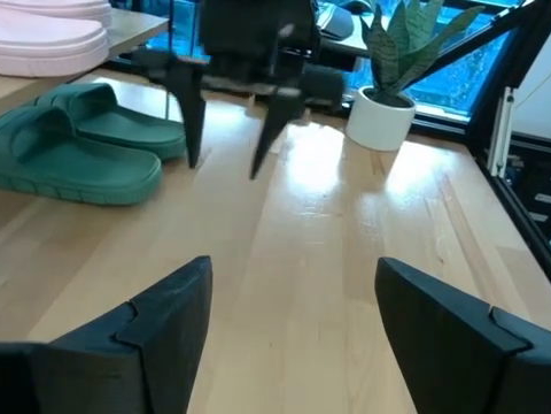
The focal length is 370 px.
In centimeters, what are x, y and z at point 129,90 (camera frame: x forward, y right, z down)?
(64.5, -26.0, -20.7)

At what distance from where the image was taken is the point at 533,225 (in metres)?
0.515

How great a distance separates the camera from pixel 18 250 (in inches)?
12.66

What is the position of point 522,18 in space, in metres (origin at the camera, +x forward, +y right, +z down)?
(0.587, 0.376, -0.286)

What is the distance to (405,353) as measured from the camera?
89 millimetres

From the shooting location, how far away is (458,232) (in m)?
0.477

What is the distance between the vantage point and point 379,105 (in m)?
0.594

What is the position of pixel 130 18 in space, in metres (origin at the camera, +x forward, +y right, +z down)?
(0.466, -0.187, -0.241)

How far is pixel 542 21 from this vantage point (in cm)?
58.4

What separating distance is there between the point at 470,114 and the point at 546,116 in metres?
2.600

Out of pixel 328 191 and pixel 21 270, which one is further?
pixel 328 191

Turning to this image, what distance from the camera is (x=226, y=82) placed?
328 millimetres

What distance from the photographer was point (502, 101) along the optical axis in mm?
646

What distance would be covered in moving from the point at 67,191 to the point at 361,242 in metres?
0.323

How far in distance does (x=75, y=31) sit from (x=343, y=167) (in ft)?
1.262

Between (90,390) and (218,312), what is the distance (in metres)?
0.275

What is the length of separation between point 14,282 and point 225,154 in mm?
307

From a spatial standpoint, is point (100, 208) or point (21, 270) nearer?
point (21, 270)

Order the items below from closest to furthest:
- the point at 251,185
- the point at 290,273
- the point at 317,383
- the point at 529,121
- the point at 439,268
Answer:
the point at 317,383
the point at 290,273
the point at 439,268
the point at 251,185
the point at 529,121

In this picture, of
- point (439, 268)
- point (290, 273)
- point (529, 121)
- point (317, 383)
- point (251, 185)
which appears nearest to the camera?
point (317, 383)

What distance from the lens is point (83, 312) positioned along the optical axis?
11.18 inches

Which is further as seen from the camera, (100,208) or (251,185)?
(251,185)
